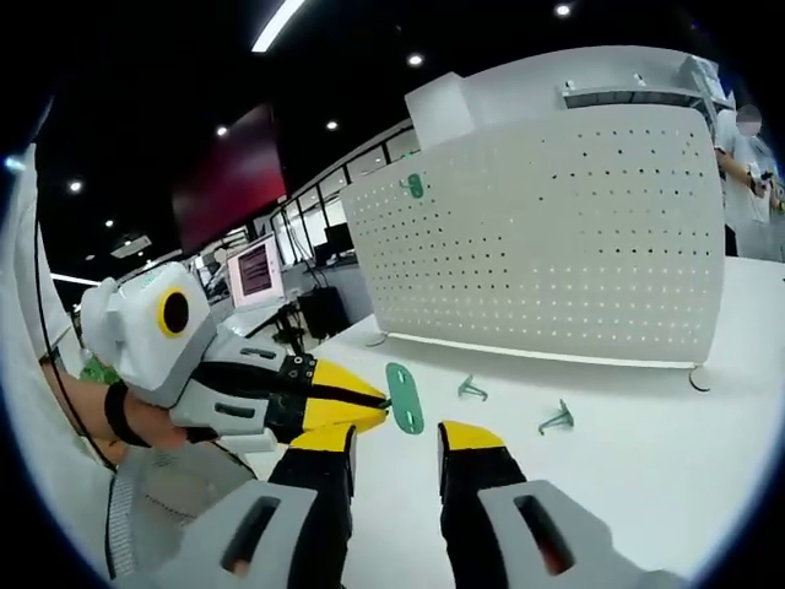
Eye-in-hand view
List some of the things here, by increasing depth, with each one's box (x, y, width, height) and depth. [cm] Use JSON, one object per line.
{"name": "green plastic hook", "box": [386, 363, 38, 71], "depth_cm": 13.4}
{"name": "green plastic hook", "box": [538, 400, 36, 36], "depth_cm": 25.1}
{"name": "green plastic hook", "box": [458, 374, 30, 28], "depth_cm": 37.0}
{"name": "green plastic hook", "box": [400, 173, 24, 26], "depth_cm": 41.5}
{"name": "large red screen", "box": [173, 106, 113, 148], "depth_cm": 61.3}
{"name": "computer monitor", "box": [227, 234, 58, 74], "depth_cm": 83.7}
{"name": "computer monitor", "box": [314, 242, 20, 26], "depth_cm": 291.4}
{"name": "computer monitor", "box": [325, 223, 29, 31], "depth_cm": 292.8}

